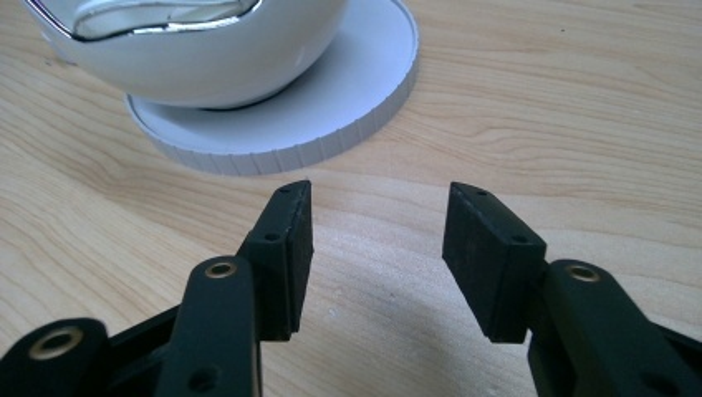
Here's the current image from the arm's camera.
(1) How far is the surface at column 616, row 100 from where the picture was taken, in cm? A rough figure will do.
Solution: Looks like 18 centimetres.
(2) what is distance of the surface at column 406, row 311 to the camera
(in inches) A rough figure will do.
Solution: Around 5 inches.
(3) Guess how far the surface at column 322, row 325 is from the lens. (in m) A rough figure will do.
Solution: Depth: 0.13 metres.
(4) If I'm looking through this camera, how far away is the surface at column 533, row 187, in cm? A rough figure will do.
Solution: Depth: 15 centimetres.
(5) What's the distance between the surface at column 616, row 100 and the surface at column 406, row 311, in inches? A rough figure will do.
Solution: Roughly 6 inches.
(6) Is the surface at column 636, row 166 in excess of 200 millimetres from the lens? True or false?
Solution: false
